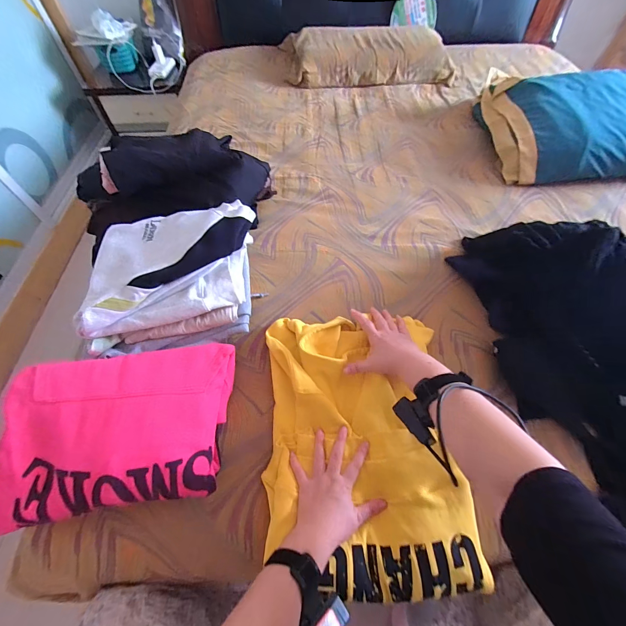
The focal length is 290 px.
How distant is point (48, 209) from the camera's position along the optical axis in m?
1.36

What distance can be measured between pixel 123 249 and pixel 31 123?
1.32 metres

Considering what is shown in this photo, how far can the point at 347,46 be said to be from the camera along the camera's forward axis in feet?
3.99

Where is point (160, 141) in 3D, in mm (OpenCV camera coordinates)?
(-368, -415, 711)

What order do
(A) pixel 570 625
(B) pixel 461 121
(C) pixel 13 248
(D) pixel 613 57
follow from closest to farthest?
(A) pixel 570 625
(B) pixel 461 121
(C) pixel 13 248
(D) pixel 613 57

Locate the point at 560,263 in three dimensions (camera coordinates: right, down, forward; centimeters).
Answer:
(44.2, -8.9, 52.5)

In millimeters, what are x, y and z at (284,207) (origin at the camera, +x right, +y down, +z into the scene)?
(-81, -300, 835)

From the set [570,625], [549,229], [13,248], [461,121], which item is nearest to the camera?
[570,625]

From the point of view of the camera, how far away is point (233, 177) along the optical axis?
2.258 feet

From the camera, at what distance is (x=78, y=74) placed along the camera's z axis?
154.2cm

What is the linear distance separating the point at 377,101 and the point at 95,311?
1266 mm

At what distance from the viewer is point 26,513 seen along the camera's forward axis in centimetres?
41.2

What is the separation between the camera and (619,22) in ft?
5.00

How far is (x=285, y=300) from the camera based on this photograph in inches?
26.48

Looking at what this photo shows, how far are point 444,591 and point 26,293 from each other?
168.9 cm

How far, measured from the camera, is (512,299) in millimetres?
573

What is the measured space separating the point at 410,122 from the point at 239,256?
924mm

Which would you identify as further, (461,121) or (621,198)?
(461,121)

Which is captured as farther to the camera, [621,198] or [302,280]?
[621,198]

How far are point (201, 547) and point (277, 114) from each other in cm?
128.9

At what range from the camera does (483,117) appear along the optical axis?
1029 mm

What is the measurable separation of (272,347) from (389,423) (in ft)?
0.82
